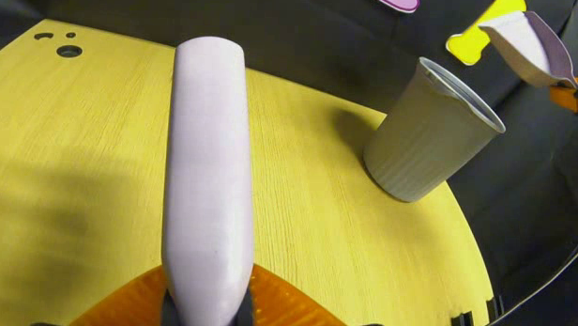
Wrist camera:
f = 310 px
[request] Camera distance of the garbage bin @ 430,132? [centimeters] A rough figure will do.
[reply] Somewhere near 47 cm.
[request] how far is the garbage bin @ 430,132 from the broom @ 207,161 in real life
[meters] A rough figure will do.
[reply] Just about 0.45 m.
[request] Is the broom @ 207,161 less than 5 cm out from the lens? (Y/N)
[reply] N
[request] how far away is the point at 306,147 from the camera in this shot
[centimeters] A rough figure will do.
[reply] Its depth is about 54 cm.
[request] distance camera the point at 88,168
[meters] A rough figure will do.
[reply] Maybe 0.30 m.
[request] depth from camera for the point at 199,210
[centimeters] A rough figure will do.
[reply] The camera is 11 cm from the point at 199,210.
